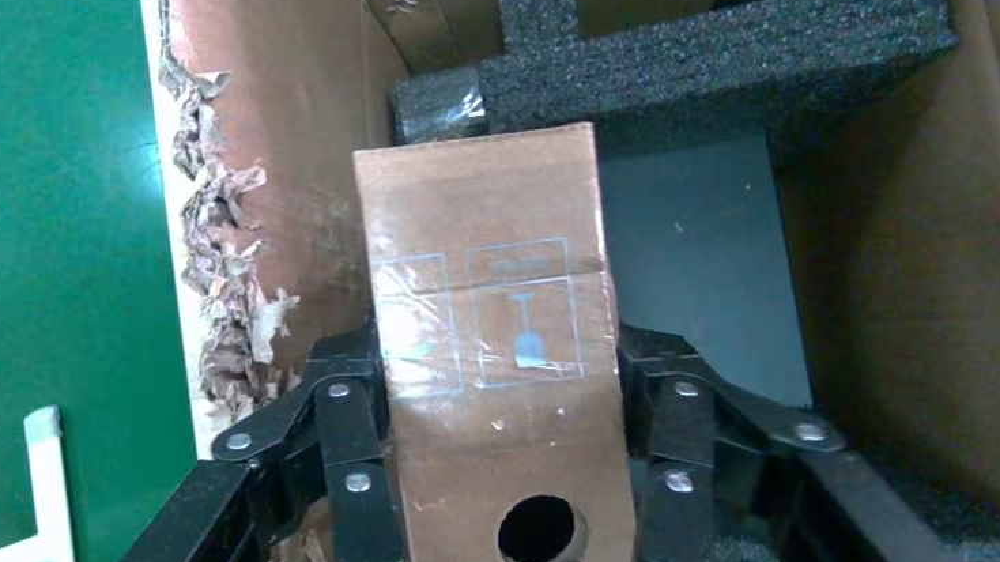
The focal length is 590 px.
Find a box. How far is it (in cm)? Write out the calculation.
Position in the image: (493, 355)
Edge pixels: (388, 377), (614, 349)
Apparent size = sqrt((614 - 388)**2 + (377 - 349)**2) = 228 px
Actual size ~ 5.3 cm
Distance = focal length * actual size / apparent size = 590 * 5.3 / 228 = 13.7 cm
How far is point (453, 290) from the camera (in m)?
0.14
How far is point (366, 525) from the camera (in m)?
0.09
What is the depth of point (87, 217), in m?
0.39
